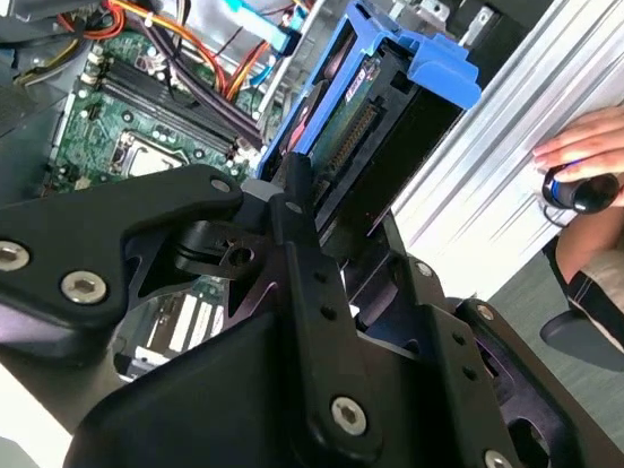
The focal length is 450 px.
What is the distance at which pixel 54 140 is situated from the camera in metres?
0.435

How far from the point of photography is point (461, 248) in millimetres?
527

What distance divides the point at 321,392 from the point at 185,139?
40.2 cm

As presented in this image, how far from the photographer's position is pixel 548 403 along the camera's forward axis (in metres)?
0.097

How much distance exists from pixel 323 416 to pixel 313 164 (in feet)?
0.318

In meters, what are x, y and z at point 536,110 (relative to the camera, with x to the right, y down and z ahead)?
(0.220, -0.122, 0.440)

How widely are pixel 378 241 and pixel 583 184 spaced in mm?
378

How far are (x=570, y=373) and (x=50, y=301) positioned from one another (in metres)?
2.284

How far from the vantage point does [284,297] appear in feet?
0.284

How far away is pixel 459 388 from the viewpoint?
0.083 meters

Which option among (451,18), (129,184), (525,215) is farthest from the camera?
(525,215)

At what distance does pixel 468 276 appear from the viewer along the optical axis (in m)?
0.548

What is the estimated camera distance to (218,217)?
0.104 metres

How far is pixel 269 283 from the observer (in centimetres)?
9.6

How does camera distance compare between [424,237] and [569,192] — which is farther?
[424,237]

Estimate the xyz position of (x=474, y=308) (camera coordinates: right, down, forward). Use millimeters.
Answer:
(42, 19, 118)

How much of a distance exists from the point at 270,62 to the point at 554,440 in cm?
30.7

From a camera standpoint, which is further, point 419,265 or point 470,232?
point 470,232

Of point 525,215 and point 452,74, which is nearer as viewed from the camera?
point 452,74

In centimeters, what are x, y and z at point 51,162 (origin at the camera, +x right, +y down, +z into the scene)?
(-27.0, -7.4, 45.2)

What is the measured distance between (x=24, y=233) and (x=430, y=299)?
0.088 metres

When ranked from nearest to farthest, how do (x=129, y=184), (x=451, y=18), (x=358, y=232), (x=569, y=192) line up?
(x=129, y=184) → (x=358, y=232) → (x=451, y=18) → (x=569, y=192)

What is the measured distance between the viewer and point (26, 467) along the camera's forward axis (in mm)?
2025
